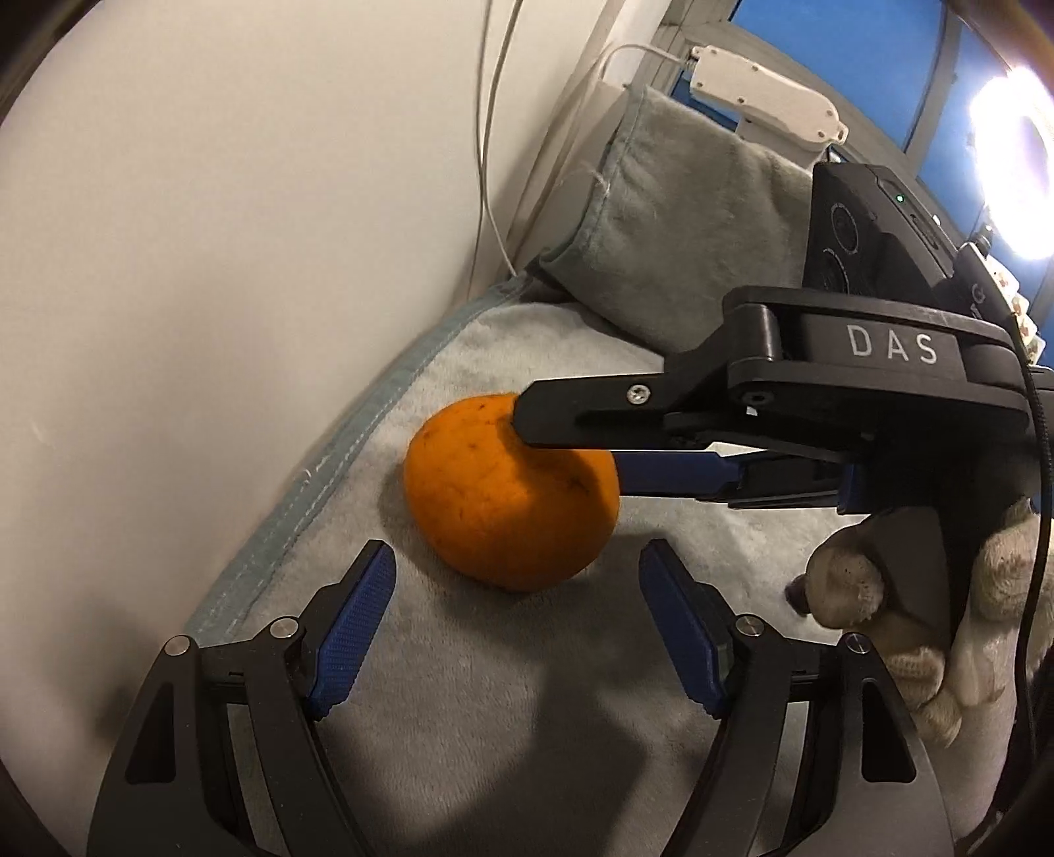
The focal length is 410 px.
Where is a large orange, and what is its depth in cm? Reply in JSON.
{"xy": [501, 502], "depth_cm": 10.8}
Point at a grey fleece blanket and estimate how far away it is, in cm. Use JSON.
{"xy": [527, 739], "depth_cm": 9.6}
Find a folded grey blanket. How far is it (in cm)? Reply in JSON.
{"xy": [692, 231], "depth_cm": 24.3}
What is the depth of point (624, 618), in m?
0.139
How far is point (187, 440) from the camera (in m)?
0.075
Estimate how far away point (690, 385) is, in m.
0.079
